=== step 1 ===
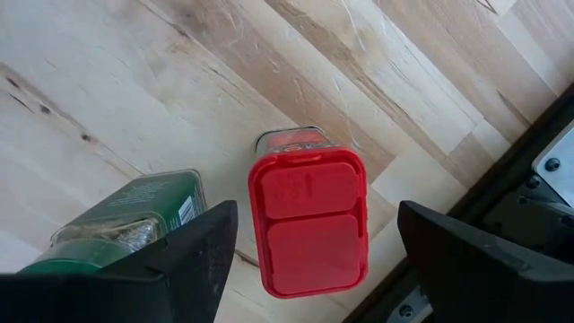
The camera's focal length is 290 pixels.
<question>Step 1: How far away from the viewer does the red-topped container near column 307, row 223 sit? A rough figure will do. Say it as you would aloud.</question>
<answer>One hundred eighteen millimetres.</answer>
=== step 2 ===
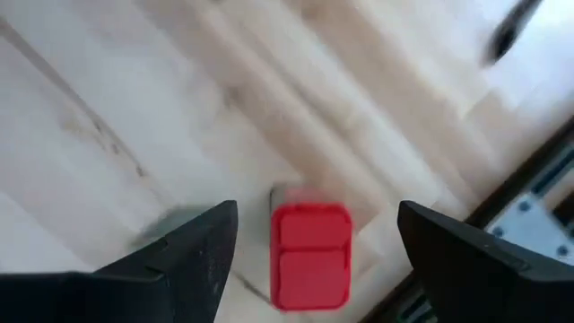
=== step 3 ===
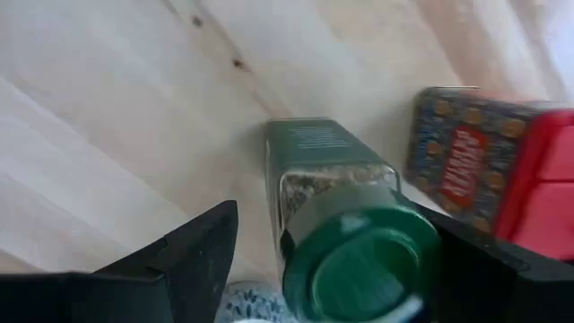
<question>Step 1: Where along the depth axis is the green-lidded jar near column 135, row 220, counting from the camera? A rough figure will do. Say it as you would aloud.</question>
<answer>One hundred seventeen millimetres.</answer>
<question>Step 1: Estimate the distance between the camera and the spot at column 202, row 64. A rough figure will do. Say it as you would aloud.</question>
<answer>One hundred seventy-seven millimetres.</answer>
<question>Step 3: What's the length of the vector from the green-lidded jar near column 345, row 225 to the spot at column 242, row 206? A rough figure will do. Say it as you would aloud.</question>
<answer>One hundred twenty-four millimetres.</answer>
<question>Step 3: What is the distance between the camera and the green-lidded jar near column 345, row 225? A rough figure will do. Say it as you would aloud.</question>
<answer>Sixty-six millimetres.</answer>
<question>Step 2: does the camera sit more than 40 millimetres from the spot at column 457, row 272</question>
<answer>Yep.</answer>
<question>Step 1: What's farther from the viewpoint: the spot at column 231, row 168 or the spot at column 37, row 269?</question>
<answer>The spot at column 231, row 168.</answer>
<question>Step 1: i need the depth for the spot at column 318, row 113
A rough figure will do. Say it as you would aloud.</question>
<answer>One hundred ninety millimetres.</answer>
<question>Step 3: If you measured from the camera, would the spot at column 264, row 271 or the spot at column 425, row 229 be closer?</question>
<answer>The spot at column 425, row 229.</answer>
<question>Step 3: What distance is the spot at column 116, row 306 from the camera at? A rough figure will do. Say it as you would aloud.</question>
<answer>Forty-three millimetres.</answer>
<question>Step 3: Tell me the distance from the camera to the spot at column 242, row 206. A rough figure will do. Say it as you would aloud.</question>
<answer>One hundred eighty-two millimetres.</answer>
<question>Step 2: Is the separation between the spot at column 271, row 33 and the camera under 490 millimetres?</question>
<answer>Yep.</answer>
